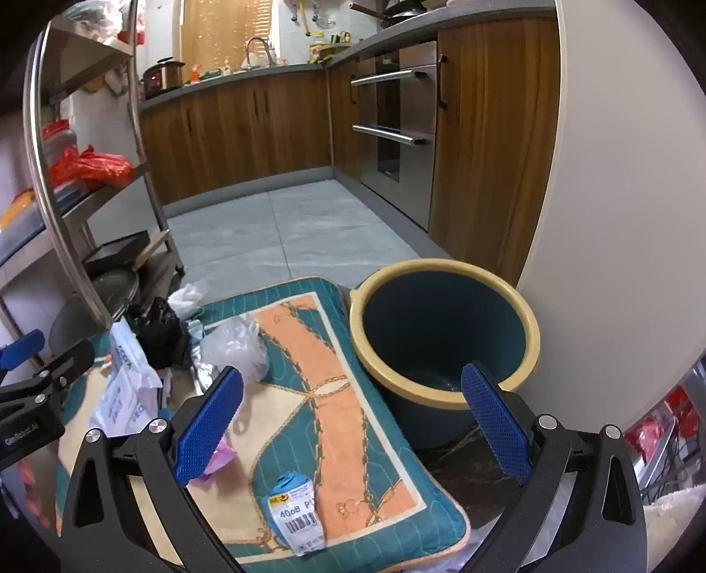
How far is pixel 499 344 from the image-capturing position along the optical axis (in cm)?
38.7

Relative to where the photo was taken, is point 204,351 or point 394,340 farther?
point 394,340

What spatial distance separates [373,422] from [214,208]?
1615 millimetres

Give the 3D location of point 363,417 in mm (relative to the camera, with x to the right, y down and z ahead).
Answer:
(11, 131, 262)

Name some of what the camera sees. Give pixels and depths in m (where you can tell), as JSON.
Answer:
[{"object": "white wall", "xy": [617, 220]}, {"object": "barcode label", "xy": [296, 511], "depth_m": 0.160}, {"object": "black bag", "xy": [159, 331], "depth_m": 0.258}, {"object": "steel rack", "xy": [36, 139]}, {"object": "white wet-wipe pack", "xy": [124, 388]}, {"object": "clear plastic bag", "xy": [234, 344]}]

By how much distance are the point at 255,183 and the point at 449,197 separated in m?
1.29

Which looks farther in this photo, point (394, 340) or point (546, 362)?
point (394, 340)

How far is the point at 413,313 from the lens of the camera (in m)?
0.46

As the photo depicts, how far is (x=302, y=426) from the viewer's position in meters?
0.26

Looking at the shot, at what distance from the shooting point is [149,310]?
26.0 cm

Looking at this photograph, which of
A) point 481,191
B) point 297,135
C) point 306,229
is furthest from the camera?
point 297,135

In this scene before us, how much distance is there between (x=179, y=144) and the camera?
46.44 inches

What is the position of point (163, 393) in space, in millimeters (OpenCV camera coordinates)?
(-237, 128, 261)

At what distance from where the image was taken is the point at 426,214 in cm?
81.0

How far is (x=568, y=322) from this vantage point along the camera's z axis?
30.3cm

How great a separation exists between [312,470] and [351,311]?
198 mm

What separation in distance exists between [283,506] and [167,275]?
830 millimetres

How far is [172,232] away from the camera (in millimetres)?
1251
